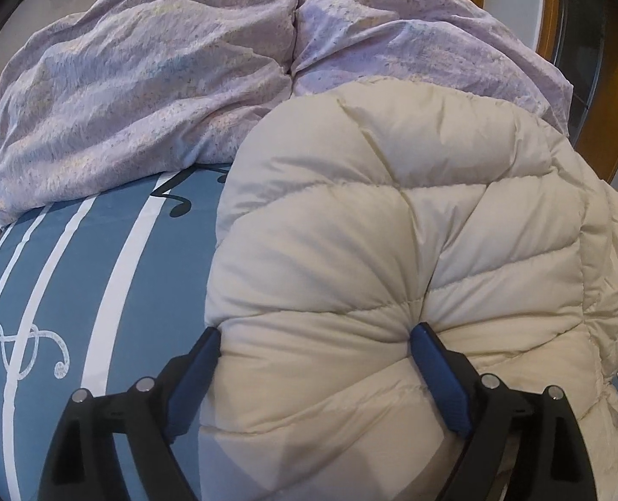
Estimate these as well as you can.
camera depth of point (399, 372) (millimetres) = 92
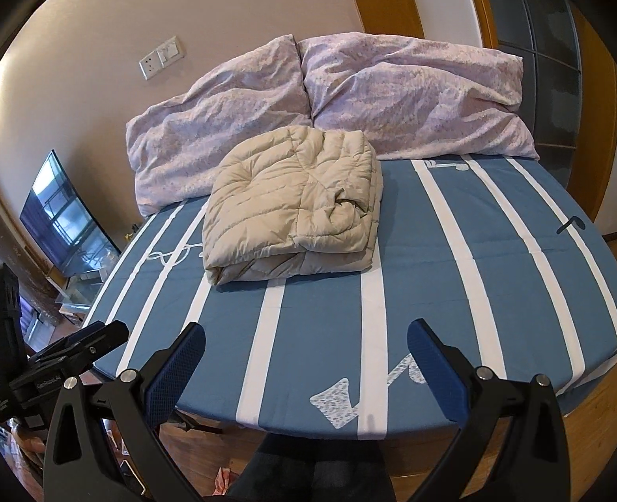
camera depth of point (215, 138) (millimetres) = 549
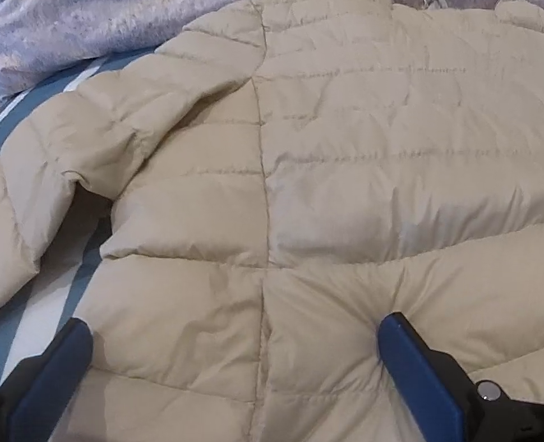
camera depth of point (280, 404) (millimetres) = 85
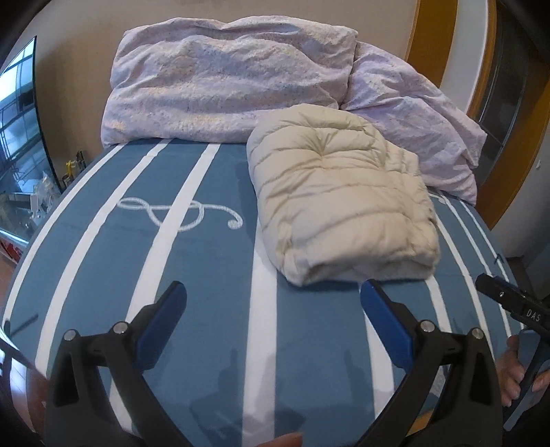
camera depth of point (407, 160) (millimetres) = 319
